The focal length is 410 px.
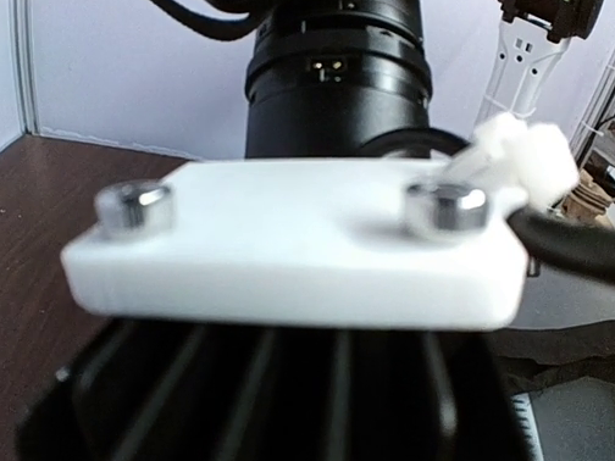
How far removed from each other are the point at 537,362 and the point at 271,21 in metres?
0.424

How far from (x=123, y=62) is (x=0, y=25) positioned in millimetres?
256

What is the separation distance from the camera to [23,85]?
62.4cm

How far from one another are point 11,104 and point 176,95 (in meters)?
0.344

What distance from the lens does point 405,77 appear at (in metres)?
0.114

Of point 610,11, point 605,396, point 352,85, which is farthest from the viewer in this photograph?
point 610,11

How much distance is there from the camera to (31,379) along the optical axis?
0.304 m

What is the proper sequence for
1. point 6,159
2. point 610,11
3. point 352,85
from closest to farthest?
1. point 352,85
2. point 610,11
3. point 6,159

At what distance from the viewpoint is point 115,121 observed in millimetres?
669

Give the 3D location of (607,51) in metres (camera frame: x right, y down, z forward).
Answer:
(0.489, -0.304, 0.511)

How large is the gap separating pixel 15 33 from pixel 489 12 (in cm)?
80.0

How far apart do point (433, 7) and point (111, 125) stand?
572 mm

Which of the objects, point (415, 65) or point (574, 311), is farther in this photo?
point (574, 311)

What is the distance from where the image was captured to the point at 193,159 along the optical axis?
661 millimetres

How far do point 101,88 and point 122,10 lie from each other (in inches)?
5.73

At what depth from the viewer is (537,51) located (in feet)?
1.069

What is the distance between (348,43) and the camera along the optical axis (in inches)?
4.21

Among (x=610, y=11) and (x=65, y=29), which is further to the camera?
(x=65, y=29)

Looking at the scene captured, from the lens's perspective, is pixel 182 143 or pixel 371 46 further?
pixel 182 143

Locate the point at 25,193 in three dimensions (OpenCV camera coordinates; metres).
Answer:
(-0.416, -0.060, 0.508)

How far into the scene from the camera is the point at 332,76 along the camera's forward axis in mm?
107

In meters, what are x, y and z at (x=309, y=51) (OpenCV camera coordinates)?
(0.000, -0.051, 0.109)

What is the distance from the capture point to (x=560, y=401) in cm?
38.2
